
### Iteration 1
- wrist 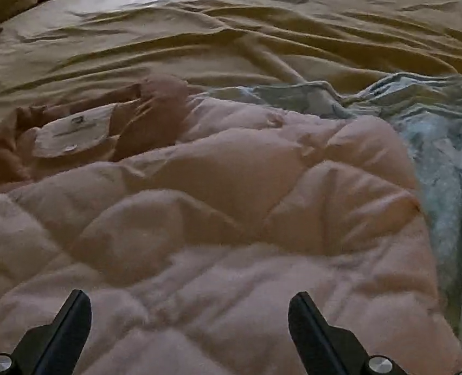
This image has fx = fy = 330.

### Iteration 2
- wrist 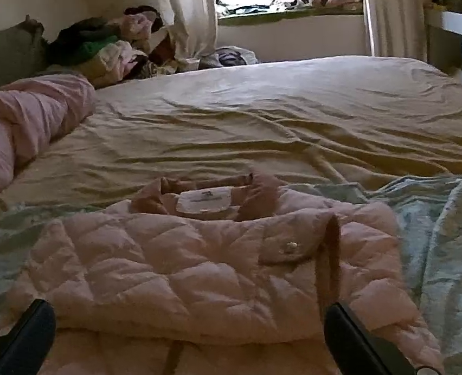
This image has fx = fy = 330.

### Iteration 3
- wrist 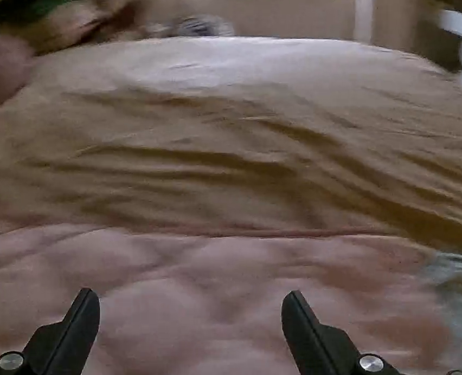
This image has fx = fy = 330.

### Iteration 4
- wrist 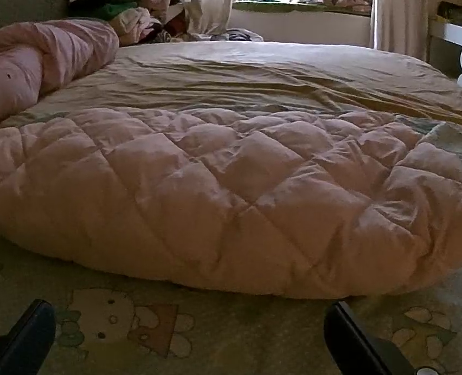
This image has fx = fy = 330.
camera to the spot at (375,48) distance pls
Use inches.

around 94.2 inches

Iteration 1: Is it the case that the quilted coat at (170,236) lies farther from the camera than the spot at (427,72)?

nope

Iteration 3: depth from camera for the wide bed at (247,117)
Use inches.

around 23.4 inches

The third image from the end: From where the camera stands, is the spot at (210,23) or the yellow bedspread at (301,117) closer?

the yellow bedspread at (301,117)

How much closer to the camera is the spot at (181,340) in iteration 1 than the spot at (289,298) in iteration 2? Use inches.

6.0 inches

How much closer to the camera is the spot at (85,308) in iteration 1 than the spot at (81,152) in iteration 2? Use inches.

32.2 inches

